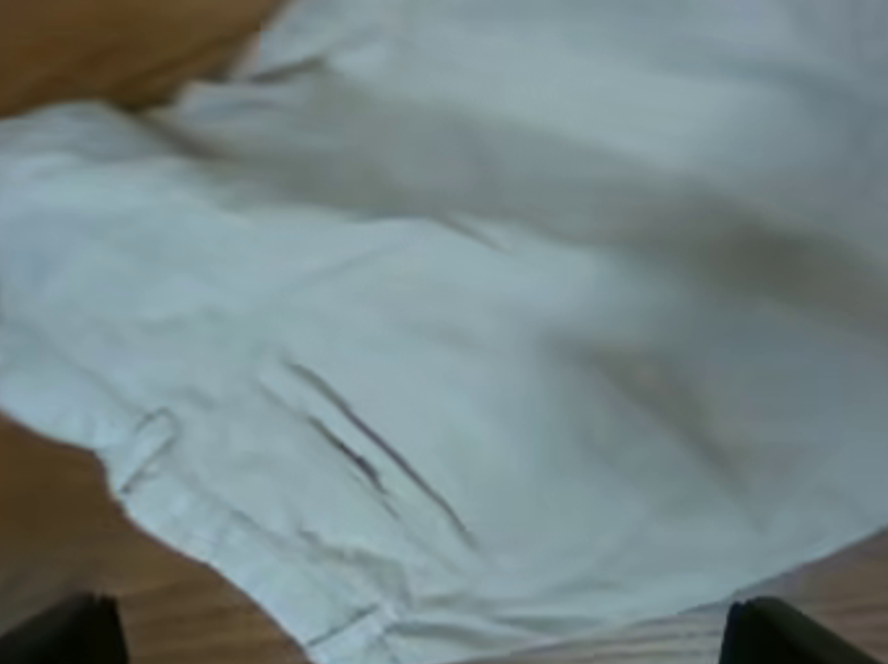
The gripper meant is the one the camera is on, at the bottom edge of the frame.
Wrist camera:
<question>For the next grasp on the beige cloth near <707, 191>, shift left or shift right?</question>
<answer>From what I can see, right.</answer>
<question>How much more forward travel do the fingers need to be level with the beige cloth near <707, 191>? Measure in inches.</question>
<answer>Looks like 9.6 inches.</answer>
